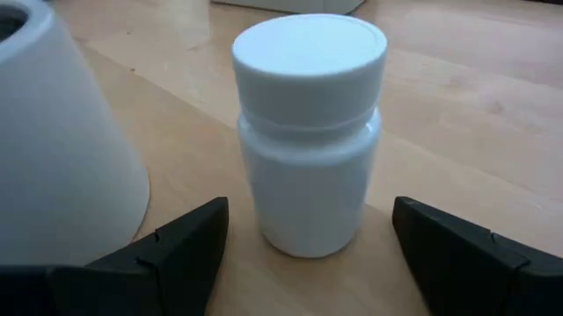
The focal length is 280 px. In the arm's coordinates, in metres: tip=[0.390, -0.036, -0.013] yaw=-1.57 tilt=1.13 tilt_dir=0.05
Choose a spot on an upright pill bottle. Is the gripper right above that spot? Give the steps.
Upright pill bottle: pixel (308, 131)
Where the gripper would land: (309, 207)
Error right in the image ≈ 0.001 m
Error up in the image ≈ -0.017 m, after correcting for the viewing angle (in raw pixels, the point is above the landing spot)
Image right, in the arm's axes = (cos(yaw), sin(yaw)) = (cos(-1.57), sin(-1.57)) = (0.001, -1.000)
Image up, in the arm's axes = (-sin(yaw), cos(yaw)) = (1.000, 0.001)
Move = error right * image right + error up * image up = 0.001 * (0.001, -1.000) + (-0.017) * (1.000, 0.001) = (-0.017, -0.001) m
New position = tip + move = (0.390, -0.036) + (-0.017, -0.001) = (0.373, -0.037) m
Length of the move = sqrt((-0.017)^2 + (-0.001)^2) = 0.017 m
Lined up (within 0.02 m)? 0.017 < 0.02, so yes
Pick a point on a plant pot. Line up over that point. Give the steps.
Plant pot: pixel (62, 150)
Where the gripper would land: (309, 207)
Error right in the image ≈ -0.070 m
Error up in the image ≈ -0.005 m, after correcting for the viewing angle (in raw pixels, the point is above the landing spot)
Image right, in the arm's axes = (cos(yaw), sin(yaw)) = (cos(-1.57), sin(-1.57)) = (0.001, -1.000)
Image up, in the arm's axes = (-sin(yaw), cos(yaw)) = (1.000, 0.001)
Move = error right * image right + error up * image up = -0.070 * (0.001, -1.000) + (-0.005) * (1.000, 0.001) = (-0.005, 0.070) m
New position = tip + move = (0.390, -0.036) + (-0.005, 0.070) = (0.385, 0.034) m
Length of the move = sqrt((-0.005)^2 + 0.070^2) = 0.070 m
Lined up to begin with (within 0.02 m)? 0.070 >= 0.02, so no
